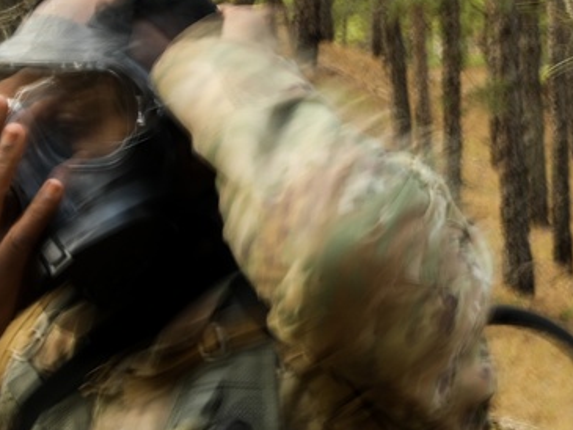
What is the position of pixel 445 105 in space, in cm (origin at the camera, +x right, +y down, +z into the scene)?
(184, -126, 1684)

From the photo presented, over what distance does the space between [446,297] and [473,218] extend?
0.97ft

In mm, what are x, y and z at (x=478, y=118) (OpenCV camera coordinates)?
(3663, -1839, 27658)

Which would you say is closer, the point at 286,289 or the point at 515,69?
the point at 286,289

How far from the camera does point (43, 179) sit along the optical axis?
5.28 feet

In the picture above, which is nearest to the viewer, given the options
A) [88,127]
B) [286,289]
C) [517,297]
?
[286,289]

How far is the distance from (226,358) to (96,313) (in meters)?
0.19

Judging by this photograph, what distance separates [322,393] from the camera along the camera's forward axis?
1567 millimetres

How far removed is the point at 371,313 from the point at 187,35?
15.6 inches

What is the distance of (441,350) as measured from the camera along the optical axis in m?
1.48

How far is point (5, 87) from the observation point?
170cm

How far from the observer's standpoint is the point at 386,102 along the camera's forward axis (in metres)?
1.68

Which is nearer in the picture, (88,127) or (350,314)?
(350,314)

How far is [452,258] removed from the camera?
4.85ft

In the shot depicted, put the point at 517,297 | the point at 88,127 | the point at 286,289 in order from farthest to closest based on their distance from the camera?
the point at 517,297 > the point at 88,127 > the point at 286,289

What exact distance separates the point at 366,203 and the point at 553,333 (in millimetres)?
412

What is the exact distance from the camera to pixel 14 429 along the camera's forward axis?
67.0 inches

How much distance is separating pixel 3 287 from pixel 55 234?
3.2 inches

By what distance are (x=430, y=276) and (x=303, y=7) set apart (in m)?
17.7

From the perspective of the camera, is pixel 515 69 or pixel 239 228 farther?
pixel 515 69

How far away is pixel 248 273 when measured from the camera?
4.72 ft

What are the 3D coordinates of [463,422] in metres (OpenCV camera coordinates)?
(0.20, 0.23, 1.59)

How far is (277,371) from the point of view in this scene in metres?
1.58
